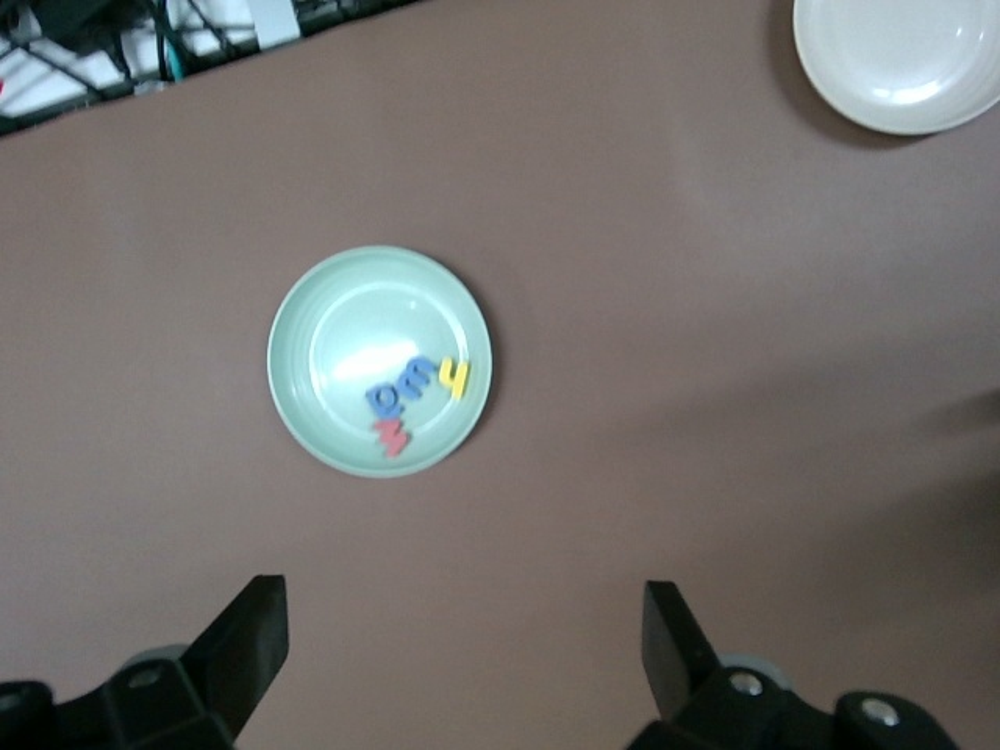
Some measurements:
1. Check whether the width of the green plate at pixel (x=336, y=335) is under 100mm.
No
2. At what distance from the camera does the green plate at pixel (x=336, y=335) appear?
About 550mm from the camera.
